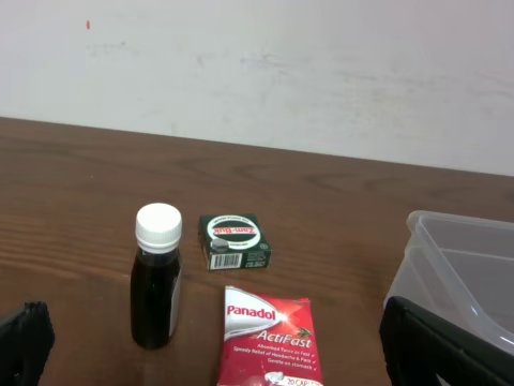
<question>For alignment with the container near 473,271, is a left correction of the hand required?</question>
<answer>No</answer>
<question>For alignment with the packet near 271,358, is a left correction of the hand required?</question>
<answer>No</answer>
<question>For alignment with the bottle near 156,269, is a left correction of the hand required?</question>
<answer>Yes</answer>
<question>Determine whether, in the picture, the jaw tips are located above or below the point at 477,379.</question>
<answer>Above</answer>
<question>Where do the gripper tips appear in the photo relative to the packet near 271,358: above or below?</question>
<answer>Above</answer>
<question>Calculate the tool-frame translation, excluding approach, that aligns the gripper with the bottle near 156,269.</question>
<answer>3.3 centimeters left; 7.3 centimeters down</answer>
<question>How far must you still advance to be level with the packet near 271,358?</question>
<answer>9.0 centimeters</answer>
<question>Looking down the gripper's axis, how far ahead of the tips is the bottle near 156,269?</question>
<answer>11.2 centimeters</answer>
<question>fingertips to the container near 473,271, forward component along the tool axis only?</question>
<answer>17.9 centimeters</answer>
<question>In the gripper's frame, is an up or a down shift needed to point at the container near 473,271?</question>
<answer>Down</answer>
